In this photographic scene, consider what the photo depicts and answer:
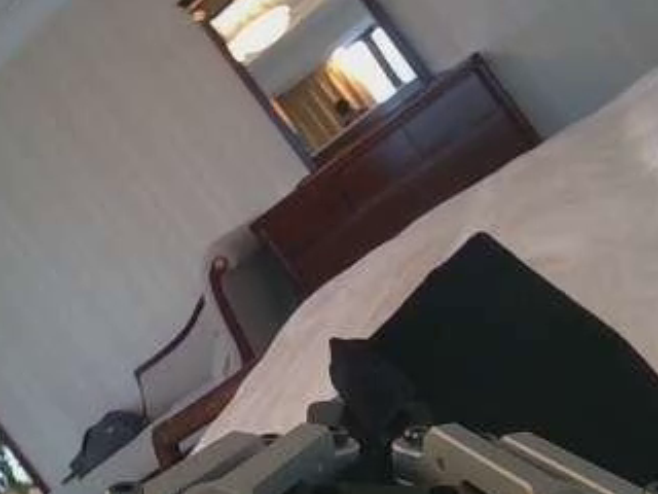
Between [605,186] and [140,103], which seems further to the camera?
[140,103]

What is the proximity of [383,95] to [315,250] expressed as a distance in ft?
2.53

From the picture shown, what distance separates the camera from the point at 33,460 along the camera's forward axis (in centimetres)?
444.0

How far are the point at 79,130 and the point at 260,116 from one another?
3.079 ft

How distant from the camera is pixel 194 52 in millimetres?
3726

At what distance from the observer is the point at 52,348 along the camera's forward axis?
426.7cm

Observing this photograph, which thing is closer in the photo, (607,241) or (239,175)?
(607,241)

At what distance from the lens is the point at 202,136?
3.81 m

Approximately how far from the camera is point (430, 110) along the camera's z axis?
10.163ft

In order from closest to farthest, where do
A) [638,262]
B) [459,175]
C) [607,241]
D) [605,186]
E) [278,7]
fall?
[638,262]
[607,241]
[605,186]
[459,175]
[278,7]

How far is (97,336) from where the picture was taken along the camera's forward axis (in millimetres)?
4183

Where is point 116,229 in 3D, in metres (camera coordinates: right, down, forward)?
(-1.062, -0.089, 4.023)

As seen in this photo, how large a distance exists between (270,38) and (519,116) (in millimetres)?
1216

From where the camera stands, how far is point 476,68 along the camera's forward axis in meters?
3.02

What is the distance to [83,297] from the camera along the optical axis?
4153 mm

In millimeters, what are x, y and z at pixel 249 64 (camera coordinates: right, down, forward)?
(-360, -828, 3648)

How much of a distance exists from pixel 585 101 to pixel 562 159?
2.35m

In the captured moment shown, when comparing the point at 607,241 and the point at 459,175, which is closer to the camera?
the point at 607,241

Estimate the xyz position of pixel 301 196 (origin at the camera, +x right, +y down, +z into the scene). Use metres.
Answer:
(-0.113, -0.206, 3.286)

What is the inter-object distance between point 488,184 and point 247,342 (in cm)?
189.4

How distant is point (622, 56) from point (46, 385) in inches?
129.31

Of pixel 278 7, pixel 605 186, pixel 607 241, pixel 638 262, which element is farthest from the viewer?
pixel 278 7

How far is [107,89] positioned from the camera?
12.679ft
